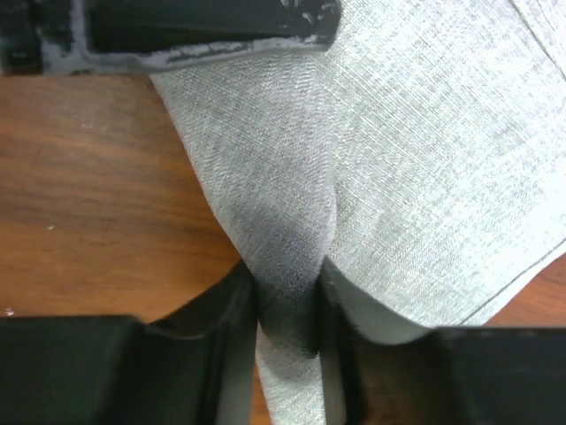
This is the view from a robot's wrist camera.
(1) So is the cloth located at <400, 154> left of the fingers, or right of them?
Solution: To line up with the cloth located at <400, 154>, the gripper must shift right.
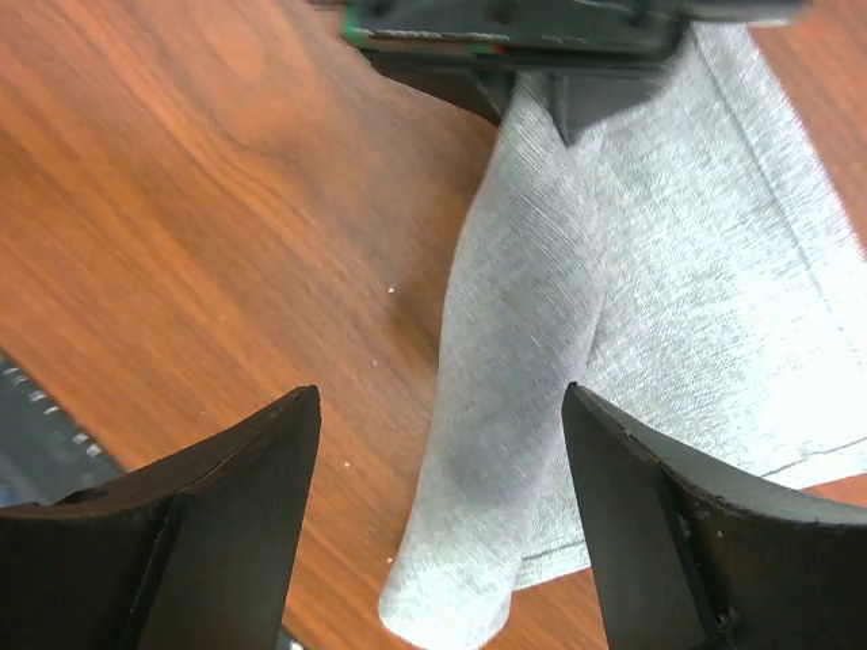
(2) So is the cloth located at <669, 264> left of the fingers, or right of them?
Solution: To line up with the cloth located at <669, 264>, the gripper must shift right.
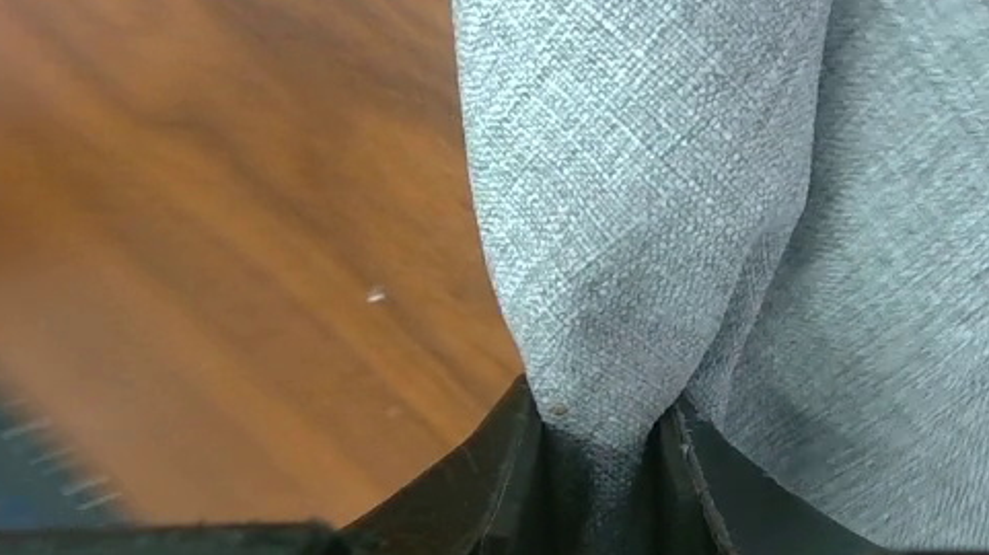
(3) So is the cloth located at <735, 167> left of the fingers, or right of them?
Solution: To line up with the cloth located at <735, 167>, the gripper must shift right.
